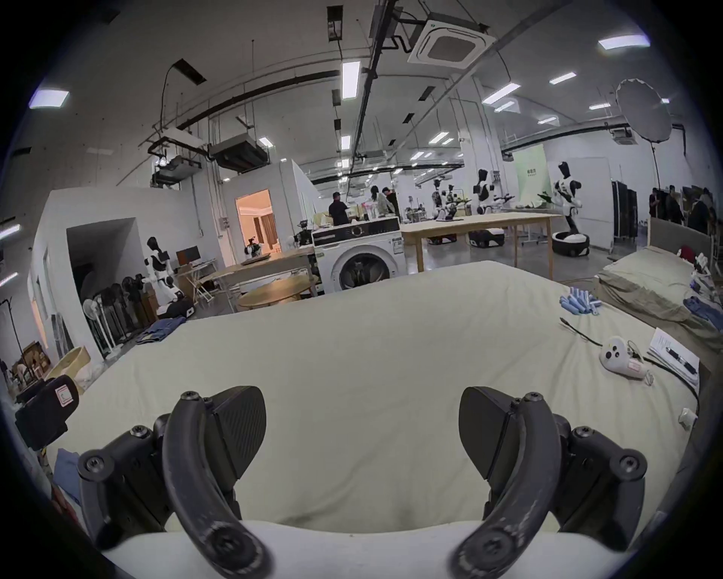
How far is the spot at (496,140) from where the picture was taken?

approx. 456.5cm

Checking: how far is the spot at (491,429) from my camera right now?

approx. 7.0cm

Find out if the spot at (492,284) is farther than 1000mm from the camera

no

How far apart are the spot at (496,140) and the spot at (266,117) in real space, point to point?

approx. 724.8cm

